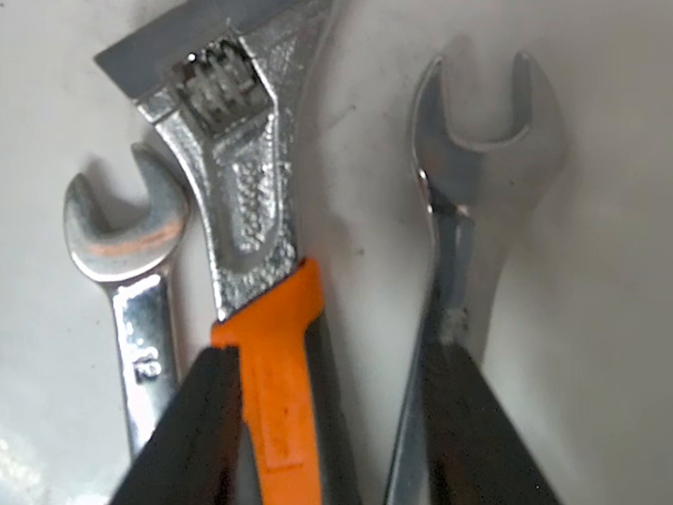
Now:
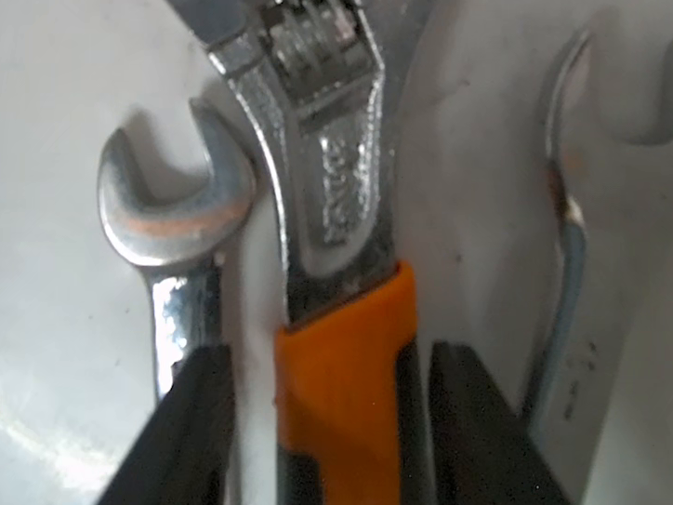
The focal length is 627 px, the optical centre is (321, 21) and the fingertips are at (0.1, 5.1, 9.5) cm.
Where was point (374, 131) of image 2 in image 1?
[272, 154]
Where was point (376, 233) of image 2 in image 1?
[283, 235]
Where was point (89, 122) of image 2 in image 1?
[54, 171]
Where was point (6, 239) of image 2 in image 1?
out of view
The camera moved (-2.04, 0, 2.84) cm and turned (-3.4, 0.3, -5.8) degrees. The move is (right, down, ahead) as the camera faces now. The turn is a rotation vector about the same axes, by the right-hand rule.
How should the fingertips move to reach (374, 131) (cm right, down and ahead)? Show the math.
In image 1: (272, 154)
Lens distortion: small
Corrected for the turn = (272, 154) rotated by (3.4, -0.3, 5.8) degrees = (258, 110)
Shift in x = 258 - 374 = -116 px
Pixels from centre = 258 - 321 = -63 px
Depth = (focal length * move right - pixels from centre * move ahead) / shift = (627 * (-2.04) - (-63) * 2.84) / (-116) = (-1279.08 - (-178.92)) / (-116) = -1100.16 / (-116) = 9.5 cm
Right of the camera = (x - centre x) * depth / focal length = (374 - 321) * 9.5 / 627 = 0.8 cm
Down from the camera = (y - centre y) * depth / focal length = (131 - 21) * 9.5 / 627 = 1.7 cm
Offset = (right, down, depth) - fingertips = (0.8, 1.7, 9.5) - (0.1, 5.1, 9.5) = (0.7, -3.4, 0.0) cm
If I closed now, would that point be between the fingertips? no
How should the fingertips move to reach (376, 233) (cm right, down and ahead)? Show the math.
In image 1: (283, 235)
Lens distortion: small
Corrected for the turn = (283, 235) rotated by (3.4, -0.3, 5.8) degrees = (261, 189)
Shift in x = 261 - 376 = -115 px
Pixels from centre = 261 - 321 = -60 px
Depth = (focal length * move right - pixels from centre * move ahead) / shift = (627 * (-2.04) - (-60) * 2.84) / (-115) = (-1279.08 - (-170.4)) / (-115) = -1108.68 / (-115) = 9.6 cm
Right of the camera ~ 0.9 cm
Down from the camera ~ 3.0 cm
Offset = (right, down, depth) - fingertips = (0.9, 3.0, 9.6) - (0.1, 5.1, 9.5) = (0.8, -2.1, 0.1) cm
If I closed now, would that point be between the fingertips? maybe
